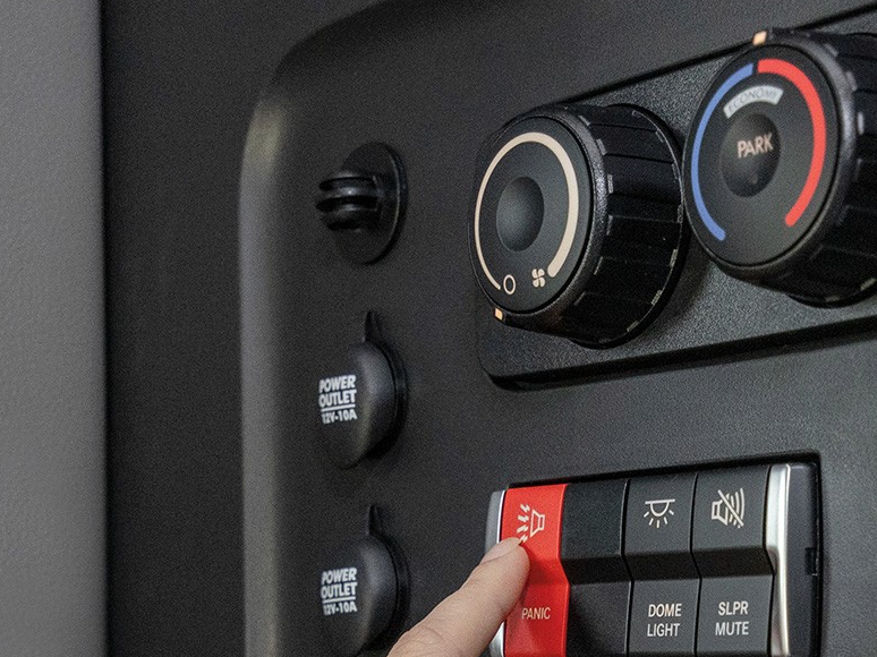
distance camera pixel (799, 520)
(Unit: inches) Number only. 17.6
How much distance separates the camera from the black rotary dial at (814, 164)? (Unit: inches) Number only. 16.7
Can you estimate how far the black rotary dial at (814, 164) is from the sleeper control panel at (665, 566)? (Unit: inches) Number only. 3.5
